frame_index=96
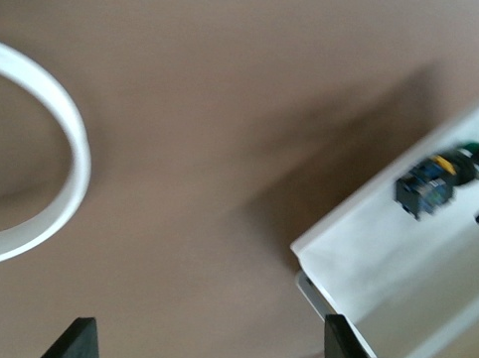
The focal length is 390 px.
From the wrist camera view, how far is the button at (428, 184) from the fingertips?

Approx. 9.6 inches

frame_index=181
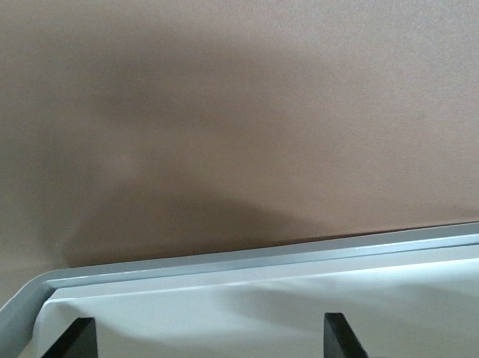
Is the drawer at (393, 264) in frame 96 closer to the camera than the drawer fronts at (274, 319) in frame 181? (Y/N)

N

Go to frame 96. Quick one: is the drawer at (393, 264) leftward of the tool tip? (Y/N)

N

